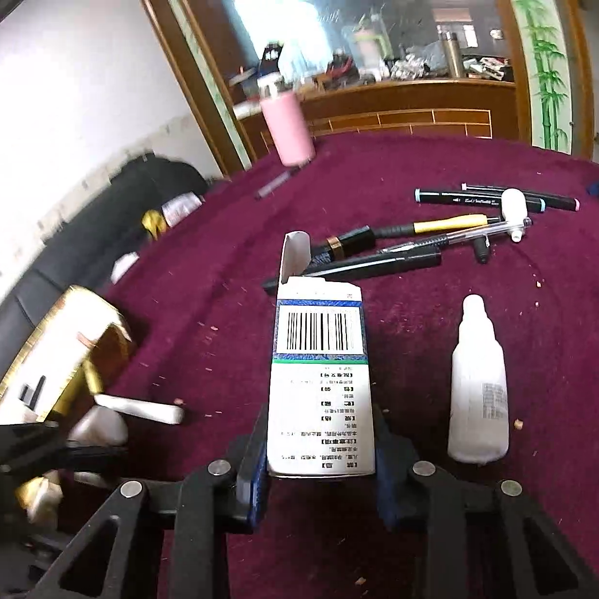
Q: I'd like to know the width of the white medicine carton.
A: Around 1.3 inches, I'd say.
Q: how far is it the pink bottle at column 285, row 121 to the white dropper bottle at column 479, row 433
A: The distance is about 21.0 inches.
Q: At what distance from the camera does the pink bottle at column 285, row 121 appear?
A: That's 16.6 inches.
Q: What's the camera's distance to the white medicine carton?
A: 3.8 inches from the camera.
